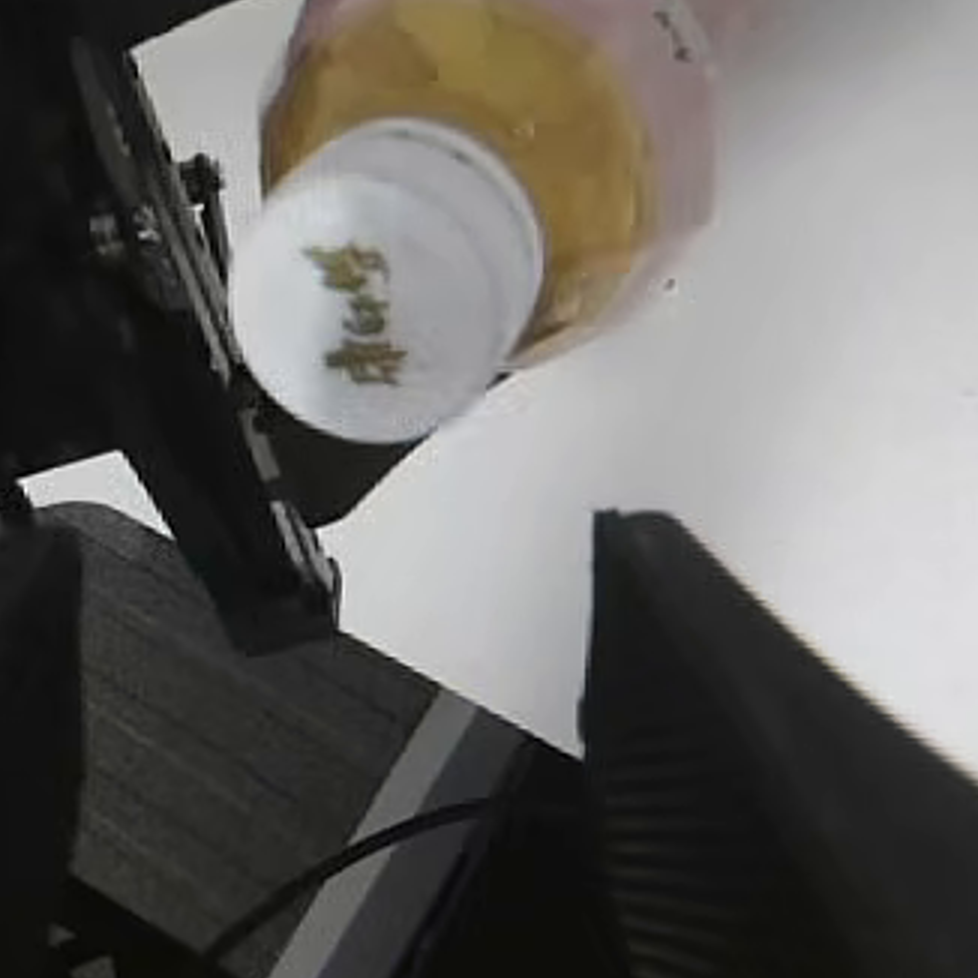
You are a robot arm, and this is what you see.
How much distance separates the camera from the cap at x=382, y=313?
A: 35.0 cm
B: 73.3 cm
C: 16.7 cm
D: 8.0 cm
C
L/R offset to the cap at x=382, y=313 from the tips?
0.6 cm right
